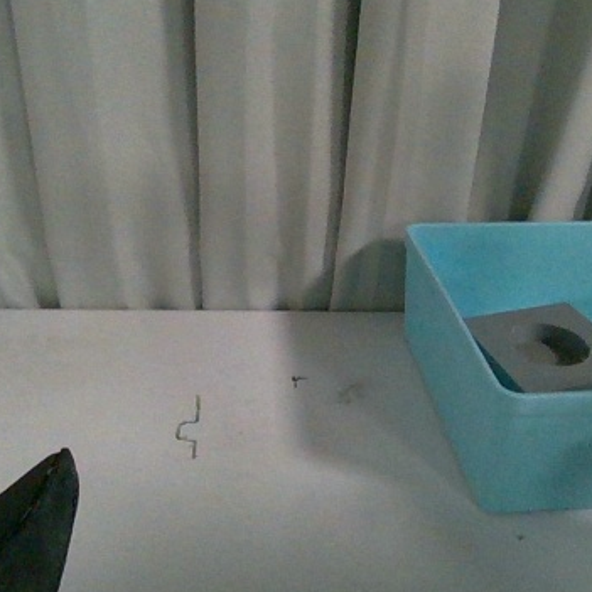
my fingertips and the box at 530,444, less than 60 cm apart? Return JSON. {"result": true}
